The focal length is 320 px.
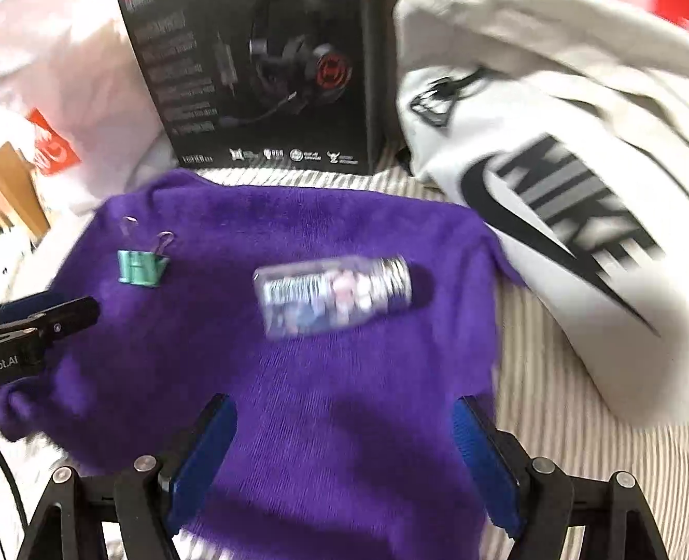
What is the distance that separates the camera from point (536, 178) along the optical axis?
0.136m

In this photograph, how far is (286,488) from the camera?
0.130 m

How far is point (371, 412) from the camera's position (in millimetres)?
151

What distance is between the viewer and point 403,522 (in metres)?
0.116

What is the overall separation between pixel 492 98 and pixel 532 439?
0.643 feet

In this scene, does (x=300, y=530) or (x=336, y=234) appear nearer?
(x=300, y=530)

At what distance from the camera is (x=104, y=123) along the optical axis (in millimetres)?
213

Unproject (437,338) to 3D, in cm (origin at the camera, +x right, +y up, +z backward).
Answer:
(5.2, -3.2, -16.9)

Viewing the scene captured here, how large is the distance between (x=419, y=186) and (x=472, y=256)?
0.367 feet

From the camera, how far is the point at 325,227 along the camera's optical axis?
209mm

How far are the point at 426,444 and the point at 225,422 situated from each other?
0.321 ft

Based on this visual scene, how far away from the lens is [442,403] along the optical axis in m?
0.147

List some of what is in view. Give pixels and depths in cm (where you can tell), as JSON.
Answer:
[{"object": "small clear glossy bottle", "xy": [333, 292]}, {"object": "soft white Nike sweatshirt", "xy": [571, 209], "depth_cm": 12.3}]

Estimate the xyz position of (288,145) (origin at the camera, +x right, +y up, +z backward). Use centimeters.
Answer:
(-4.9, 11.9, -26.1)

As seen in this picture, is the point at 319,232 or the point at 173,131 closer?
the point at 319,232

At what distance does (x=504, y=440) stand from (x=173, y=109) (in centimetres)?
33.9

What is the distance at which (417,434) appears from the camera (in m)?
0.141

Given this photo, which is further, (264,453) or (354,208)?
(354,208)
